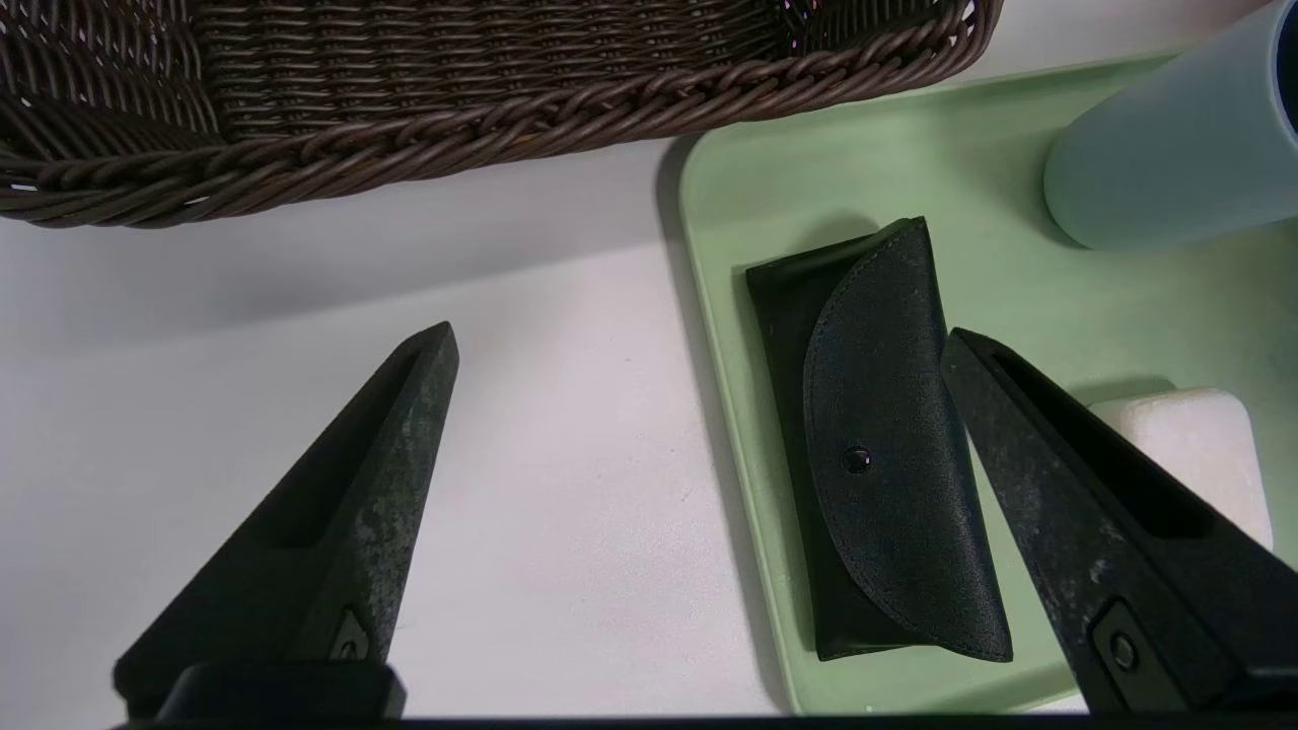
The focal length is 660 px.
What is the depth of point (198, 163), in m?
0.161
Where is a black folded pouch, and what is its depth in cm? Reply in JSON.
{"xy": [882, 447], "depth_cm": 24.7}
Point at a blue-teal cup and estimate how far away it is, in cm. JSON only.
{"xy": [1165, 153], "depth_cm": 23.4}
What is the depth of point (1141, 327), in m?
0.304
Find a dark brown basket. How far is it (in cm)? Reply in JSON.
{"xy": [407, 122], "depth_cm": 16.9}
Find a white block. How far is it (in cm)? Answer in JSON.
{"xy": [1185, 447], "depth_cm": 27.0}
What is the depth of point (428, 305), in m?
0.264
